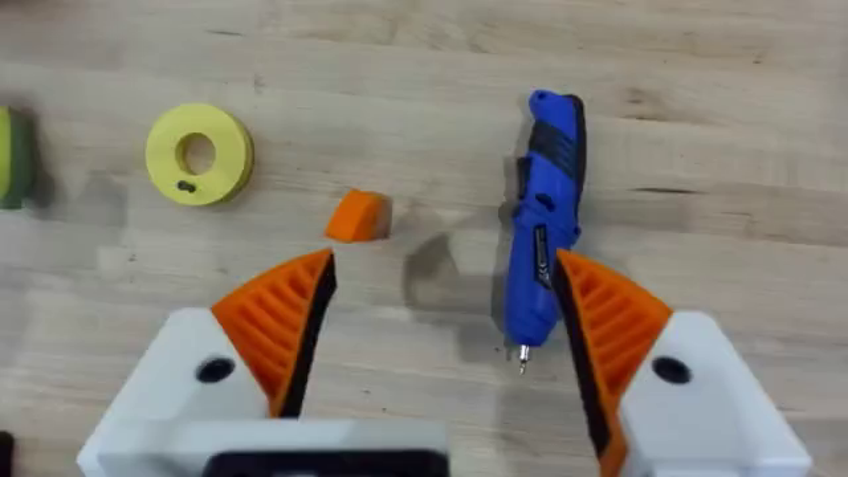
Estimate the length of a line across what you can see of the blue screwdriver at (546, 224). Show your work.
Real size ≈ 19.5 cm
Edge pixels: (534, 346), (559, 95)
Size in pixels = √((559 − 534)² + (346 − 95)²) = 252 px
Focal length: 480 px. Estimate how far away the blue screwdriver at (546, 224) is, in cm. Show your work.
Depth = focal length × real size / size in pixels = 480 × 19.5 / 252 = 37.1 cm
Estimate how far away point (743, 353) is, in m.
0.40
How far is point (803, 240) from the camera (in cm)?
39.7
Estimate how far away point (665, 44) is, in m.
0.40
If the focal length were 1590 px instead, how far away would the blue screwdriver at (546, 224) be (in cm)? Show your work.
Depth = focal length × real size / size in pixels = 1590 × 19.5 / 252 = 123.0 cm
